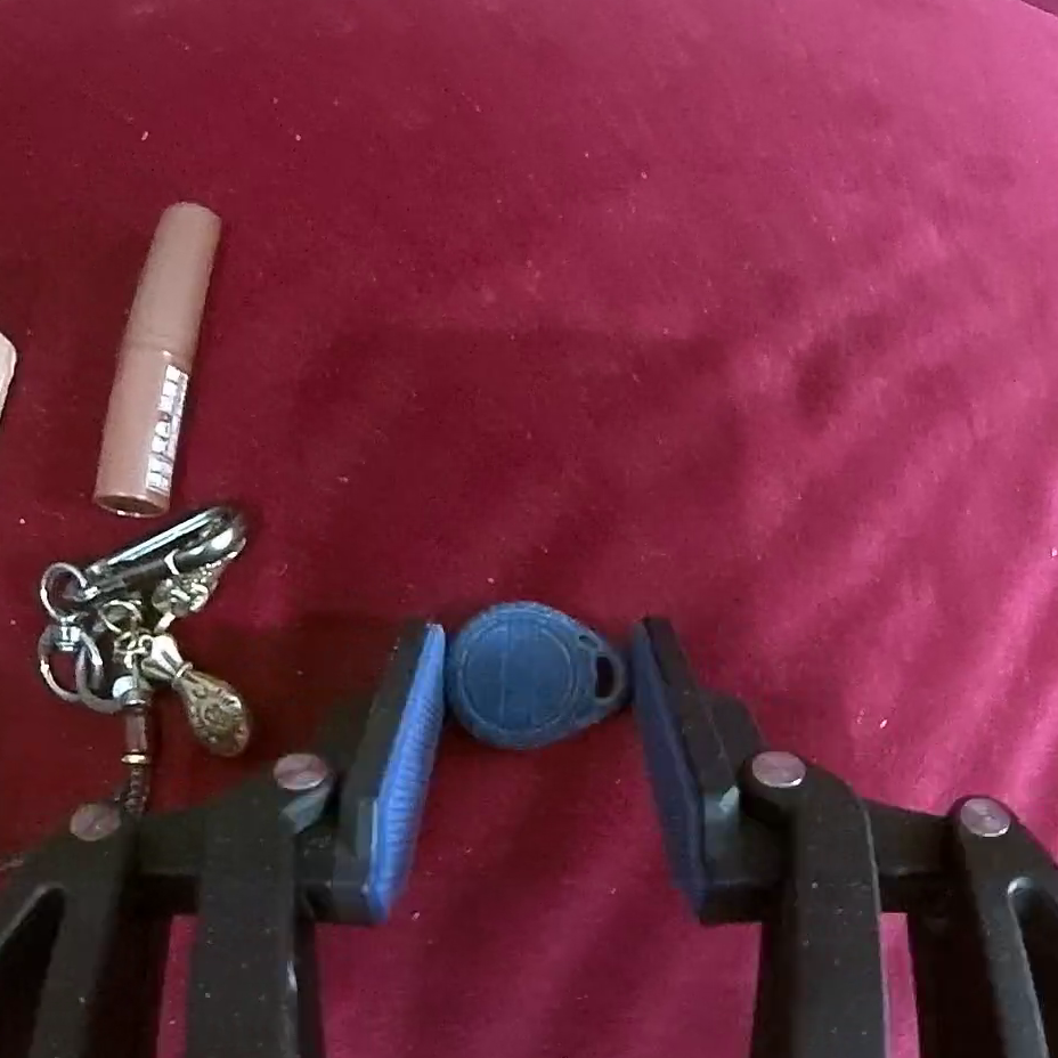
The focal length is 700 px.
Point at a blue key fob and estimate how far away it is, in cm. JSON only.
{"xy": [529, 676], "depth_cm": 11.7}
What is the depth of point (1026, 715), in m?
0.12
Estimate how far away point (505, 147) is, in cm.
16.7
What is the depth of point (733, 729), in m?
0.09
